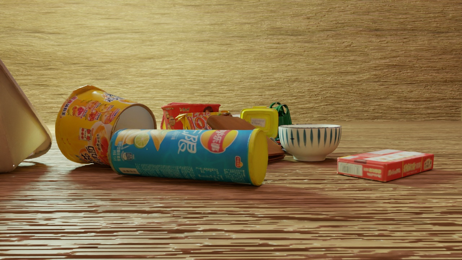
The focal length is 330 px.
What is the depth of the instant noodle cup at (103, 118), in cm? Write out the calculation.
Edges: (55, 125), (156, 125)
Physical size parallel to the image plane ≈ 17.1 cm
Size in pixels = 156 - 55 = 101 px
Depth = focal length · physical size / size in pixels = 330 · 17.1 / 101 = 55.9 cm
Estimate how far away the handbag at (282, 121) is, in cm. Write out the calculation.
Edges: (272, 103), (278, 139)
Physical size parallel to the image plane ≈ 12.2 cm
Size in pixels = √((278 - 272)² + (139 - 103)²) = 36 px
Depth = focal length · physical size / size in pixels = 330 · 12.2 / 36 = 111.8 cm
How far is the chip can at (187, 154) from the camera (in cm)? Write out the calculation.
Edges: (107, 156), (267, 158)
Physical size parallel to the image plane ≈ 21.7 cm
Size in pixels = √((267 - 107)² + (158 - 156)²) = 160 px
Depth = focal length · physical size / size in pixels = 330 · 21.7 / 160 = 44.8 cm
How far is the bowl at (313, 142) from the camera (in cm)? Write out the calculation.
Edges: (279, 140), (340, 140)
Physical size parallel to the image plane ≈ 11.6 cm
Size in pixels = 340 - 279 = 61 px
Depth = focal length · physical size / size in pixels = 330 · 11.6 / 61 = 62.8 cm
